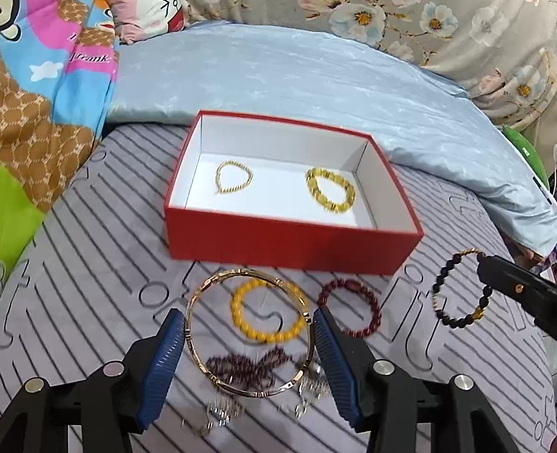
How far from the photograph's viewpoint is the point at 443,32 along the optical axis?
2.753 ft

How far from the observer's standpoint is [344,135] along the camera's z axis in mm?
364

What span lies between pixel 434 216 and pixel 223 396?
0.36 meters

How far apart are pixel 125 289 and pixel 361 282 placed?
0.723 ft

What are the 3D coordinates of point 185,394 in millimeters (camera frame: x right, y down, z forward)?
(-65, 122, 174)

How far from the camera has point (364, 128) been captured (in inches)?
17.56

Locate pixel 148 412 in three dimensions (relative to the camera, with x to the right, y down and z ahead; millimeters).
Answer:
(-33, 49, 59)

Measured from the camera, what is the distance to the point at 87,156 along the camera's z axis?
1.129 feet

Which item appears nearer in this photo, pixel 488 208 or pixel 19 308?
pixel 19 308

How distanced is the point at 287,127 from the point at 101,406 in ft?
1.16

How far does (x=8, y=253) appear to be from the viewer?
192 mm

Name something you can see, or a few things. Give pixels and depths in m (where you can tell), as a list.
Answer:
- yellow bead bracelet [267, 313]
- purple bead strand [240, 365]
- striped grey bedcover [68, 309]: 0.188 m
- dark red bead bracelet [350, 311]
- thin gold bracelet [234, 178]

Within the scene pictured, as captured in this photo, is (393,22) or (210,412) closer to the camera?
(210,412)

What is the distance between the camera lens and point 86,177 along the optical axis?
11.81 inches

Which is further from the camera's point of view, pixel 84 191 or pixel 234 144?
pixel 234 144

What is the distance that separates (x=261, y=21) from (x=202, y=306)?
1.11 metres

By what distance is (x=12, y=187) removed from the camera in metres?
0.23

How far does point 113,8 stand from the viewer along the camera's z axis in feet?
1.82
